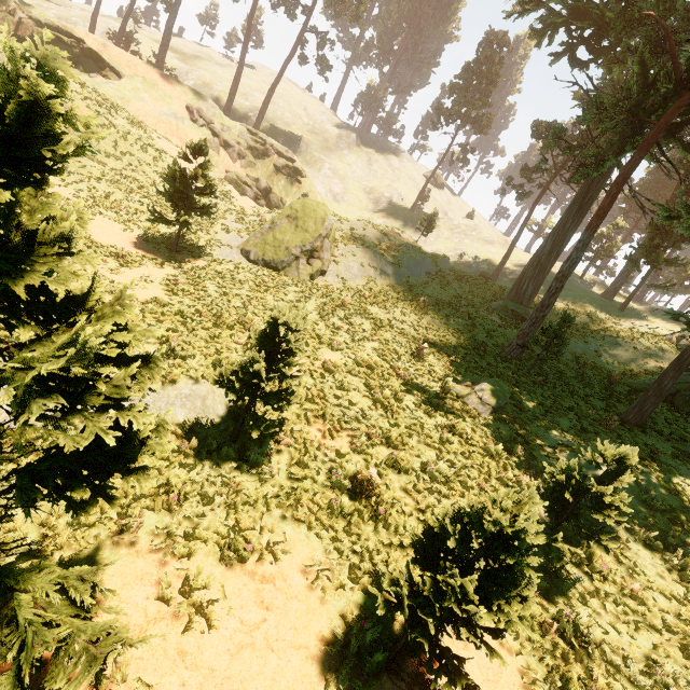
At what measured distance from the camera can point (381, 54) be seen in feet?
245

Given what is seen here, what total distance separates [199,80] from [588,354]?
6453 cm

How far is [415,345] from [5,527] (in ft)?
48.8

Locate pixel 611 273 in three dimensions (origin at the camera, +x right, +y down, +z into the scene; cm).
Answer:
(4505, -1211, 5825)

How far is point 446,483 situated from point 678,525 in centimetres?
684

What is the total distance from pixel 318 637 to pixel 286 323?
5.27 metres

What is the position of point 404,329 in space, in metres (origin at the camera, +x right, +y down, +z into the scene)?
(3.21, -0.84, 18.53)

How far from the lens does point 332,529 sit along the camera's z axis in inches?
280

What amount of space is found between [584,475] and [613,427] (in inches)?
356

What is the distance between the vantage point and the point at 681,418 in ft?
54.4

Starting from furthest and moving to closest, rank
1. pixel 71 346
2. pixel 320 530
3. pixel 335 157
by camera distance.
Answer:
pixel 335 157 → pixel 320 530 → pixel 71 346

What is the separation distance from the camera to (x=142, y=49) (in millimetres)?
52312

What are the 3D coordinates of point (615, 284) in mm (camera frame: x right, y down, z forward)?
(28817, -6500, 36812)

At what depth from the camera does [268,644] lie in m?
5.11

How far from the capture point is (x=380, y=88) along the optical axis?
67750 mm

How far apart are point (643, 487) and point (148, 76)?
49.9m

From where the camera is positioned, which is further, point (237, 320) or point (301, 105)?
point (301, 105)

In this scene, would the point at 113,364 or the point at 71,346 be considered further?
the point at 113,364

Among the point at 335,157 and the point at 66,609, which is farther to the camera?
the point at 335,157

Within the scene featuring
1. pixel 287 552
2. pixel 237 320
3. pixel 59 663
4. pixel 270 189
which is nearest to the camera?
pixel 59 663

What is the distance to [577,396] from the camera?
55.5 feet

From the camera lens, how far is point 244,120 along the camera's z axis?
5453 centimetres

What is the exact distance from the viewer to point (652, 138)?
1684 cm
